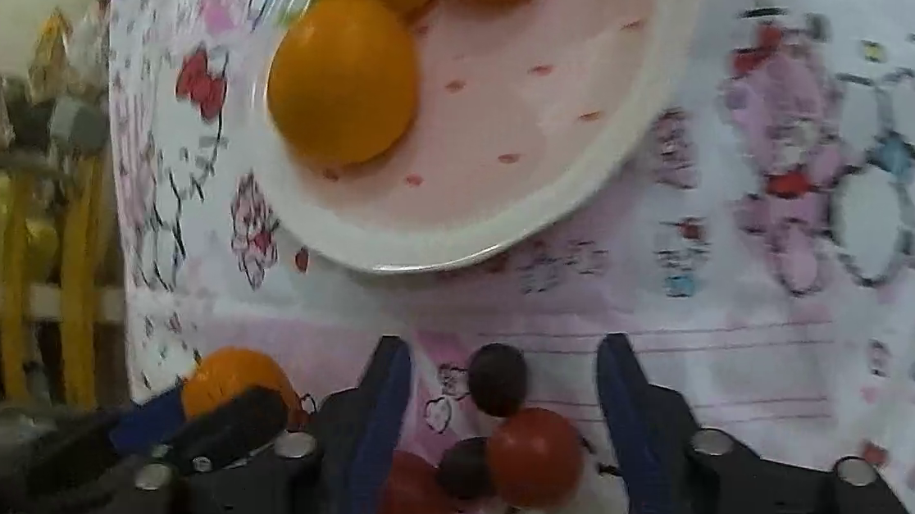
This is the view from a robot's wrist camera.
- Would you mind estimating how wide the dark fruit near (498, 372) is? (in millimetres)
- approximately 19 mm
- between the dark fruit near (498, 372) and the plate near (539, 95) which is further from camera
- the plate
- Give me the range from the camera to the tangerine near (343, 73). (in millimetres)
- approximately 162 mm
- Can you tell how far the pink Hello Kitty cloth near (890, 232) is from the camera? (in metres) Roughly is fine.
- approximately 0.12 m
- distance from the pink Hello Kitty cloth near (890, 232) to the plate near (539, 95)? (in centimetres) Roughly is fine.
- approximately 13 cm
